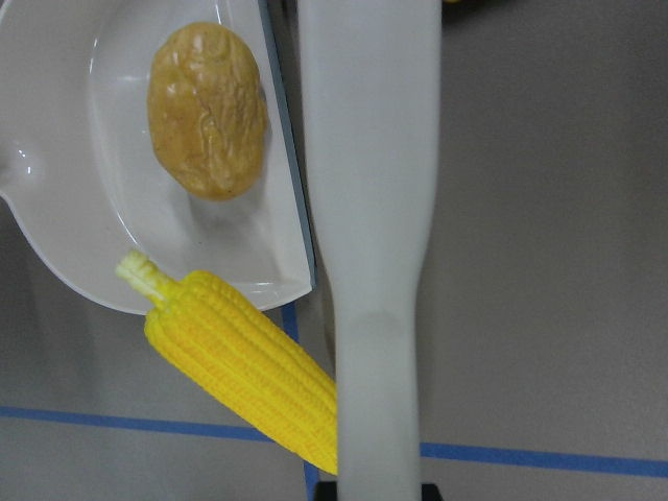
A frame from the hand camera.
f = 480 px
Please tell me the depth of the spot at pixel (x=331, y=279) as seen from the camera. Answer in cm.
12.5 centimetres

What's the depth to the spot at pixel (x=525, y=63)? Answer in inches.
9.5 inches

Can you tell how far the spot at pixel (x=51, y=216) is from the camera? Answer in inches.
13.1 inches

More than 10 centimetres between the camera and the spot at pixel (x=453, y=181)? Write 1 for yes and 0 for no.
1

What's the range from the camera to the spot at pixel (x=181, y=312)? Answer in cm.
20.8 centimetres

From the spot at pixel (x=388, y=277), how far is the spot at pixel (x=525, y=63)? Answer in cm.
17.9 centimetres

